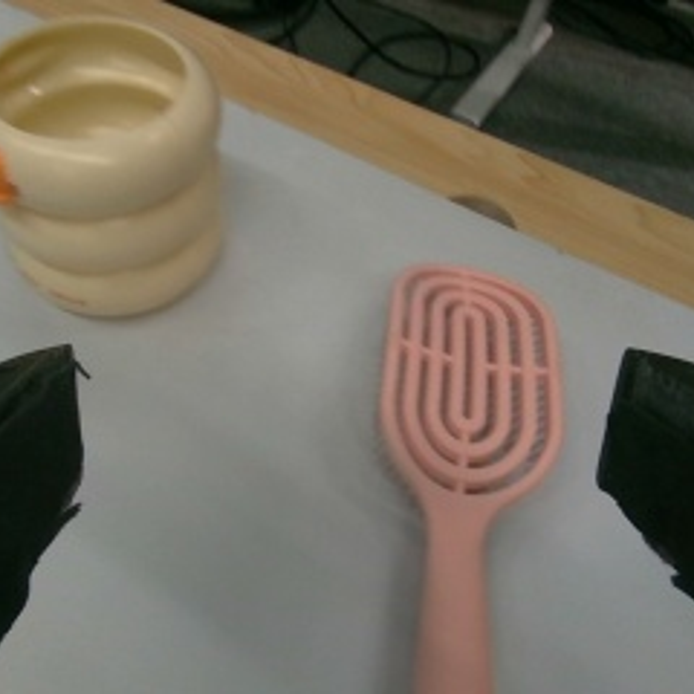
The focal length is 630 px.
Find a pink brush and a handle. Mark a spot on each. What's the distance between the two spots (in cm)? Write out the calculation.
Pink brush: at (469, 409), depth ~ 25.2 cm
Handle: at (455, 631), depth ~ 20.6 cm
Gap across the image ~ 7.1 cm
Depth gap = 25.2 - 20.6 = 4.6 cm
Distance = sqrt(gap across the image**2 + depth gap**2) = sqrt(7.1**2 + 4.6**2) = 8.5 cm
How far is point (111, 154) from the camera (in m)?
0.22
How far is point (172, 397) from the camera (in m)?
0.28
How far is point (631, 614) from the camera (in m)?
0.24
